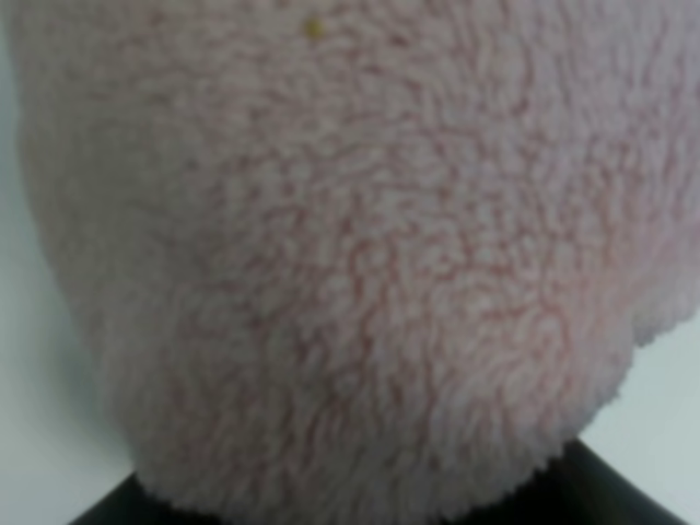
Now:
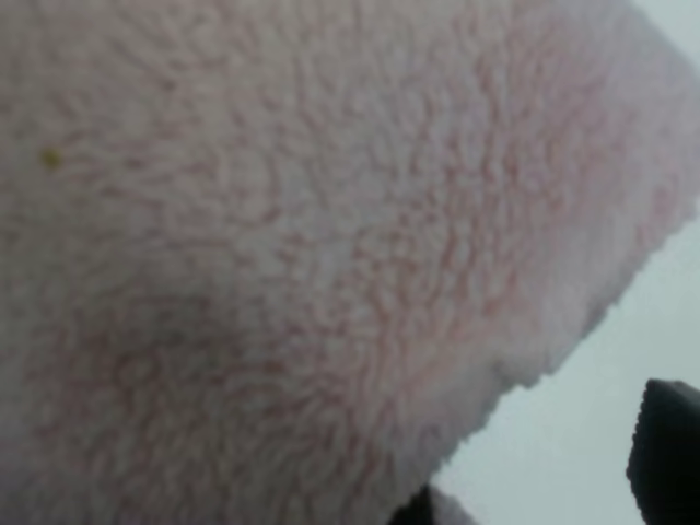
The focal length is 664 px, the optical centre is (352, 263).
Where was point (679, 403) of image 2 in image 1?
on the gripper
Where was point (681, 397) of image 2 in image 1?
on the gripper
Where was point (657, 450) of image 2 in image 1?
on the gripper
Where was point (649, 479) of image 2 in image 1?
on the gripper
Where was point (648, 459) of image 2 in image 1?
on the gripper
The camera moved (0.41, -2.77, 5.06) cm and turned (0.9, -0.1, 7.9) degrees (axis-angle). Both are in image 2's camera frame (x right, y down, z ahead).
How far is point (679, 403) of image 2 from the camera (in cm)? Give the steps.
Same point in image 1: it moves with the camera, so can't triangulate
Estimated depth ≈ 10.8 cm
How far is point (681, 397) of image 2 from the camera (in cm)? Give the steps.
Same point in image 1: it moves with the camera, so can't triangulate
Estimated depth ≈ 11.0 cm
